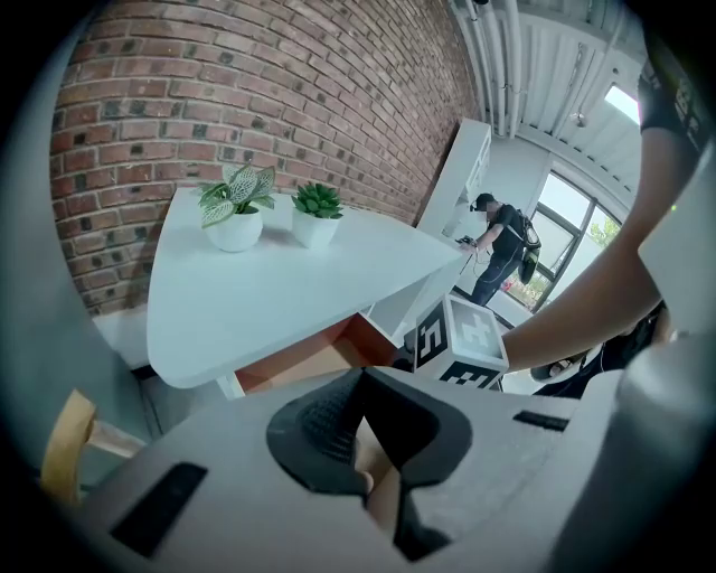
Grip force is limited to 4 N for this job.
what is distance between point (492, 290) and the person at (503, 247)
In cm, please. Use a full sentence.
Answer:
A string stretched from point (492, 290) to the person at (503, 247) would measure 48 centimeters.
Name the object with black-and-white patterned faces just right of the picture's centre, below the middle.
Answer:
It is a white cube with black square marker patterns on its faces.
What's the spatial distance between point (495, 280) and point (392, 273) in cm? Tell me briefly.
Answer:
Straight-line distance, point (495, 280) to point (392, 273): 188 centimeters.
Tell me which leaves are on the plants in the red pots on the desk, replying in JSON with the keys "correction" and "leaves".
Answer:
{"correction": "the pots are white, not red", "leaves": "green, one plant with pale-patterned broad leaves and the other with a plain succulent-like rosette"}
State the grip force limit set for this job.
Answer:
4 N
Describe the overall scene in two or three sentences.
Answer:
A wide fisheye view shows a white desk with an open drawer and two small potted plants, set against a brick wall. Black gripper jaws are in the foreground, and someone's bare arm reaches in from the right beside a cube with black-and-white markers. In the background, a person wearing a cap and a backpack stands near a large window.
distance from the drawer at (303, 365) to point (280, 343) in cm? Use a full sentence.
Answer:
Measured point to point, the drawer at (303, 365) and point (280, 343) are 28 centimeters apart.
